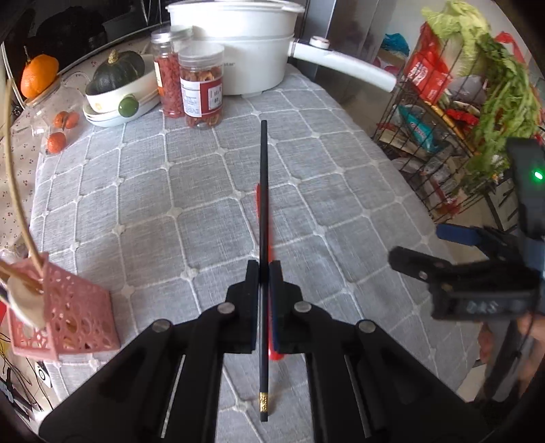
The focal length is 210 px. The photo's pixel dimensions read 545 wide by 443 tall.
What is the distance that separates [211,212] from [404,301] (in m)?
0.242

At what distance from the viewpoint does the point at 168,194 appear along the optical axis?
0.220 m

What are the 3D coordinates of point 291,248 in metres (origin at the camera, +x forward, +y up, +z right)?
(0.209, -0.034, 0.028)

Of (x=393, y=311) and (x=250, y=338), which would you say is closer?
(x=250, y=338)

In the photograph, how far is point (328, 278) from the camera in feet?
0.644

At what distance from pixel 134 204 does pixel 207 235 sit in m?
0.098

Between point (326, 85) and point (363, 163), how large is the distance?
0.448m

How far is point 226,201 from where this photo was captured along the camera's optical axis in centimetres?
22.5

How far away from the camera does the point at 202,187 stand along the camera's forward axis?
0.230m

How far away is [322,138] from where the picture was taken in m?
0.291

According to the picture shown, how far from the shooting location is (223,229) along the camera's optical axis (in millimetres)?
210

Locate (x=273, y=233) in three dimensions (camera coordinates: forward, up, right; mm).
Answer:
(214, -19, 10)

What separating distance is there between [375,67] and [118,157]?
44.4 centimetres

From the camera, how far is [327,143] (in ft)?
0.942

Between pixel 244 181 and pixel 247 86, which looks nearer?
pixel 244 181

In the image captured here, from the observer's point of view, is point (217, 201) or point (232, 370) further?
point (217, 201)

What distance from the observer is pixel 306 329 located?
65mm
